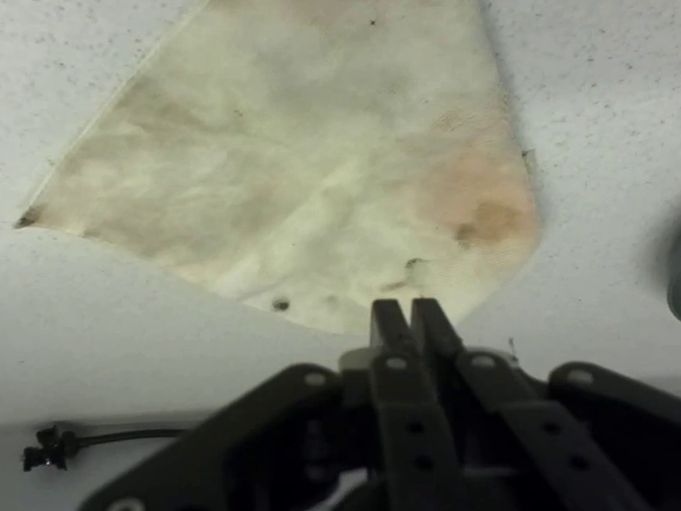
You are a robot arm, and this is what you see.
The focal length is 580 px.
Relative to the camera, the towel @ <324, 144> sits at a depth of 31.6 centimetres.
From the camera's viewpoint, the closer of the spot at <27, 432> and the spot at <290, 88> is the spot at <290, 88>.
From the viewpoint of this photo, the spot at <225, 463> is 9.4 centimetres away.
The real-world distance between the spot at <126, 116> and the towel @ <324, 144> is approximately 10.4 centimetres.
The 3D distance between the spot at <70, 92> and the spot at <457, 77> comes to 18.7 centimetres.
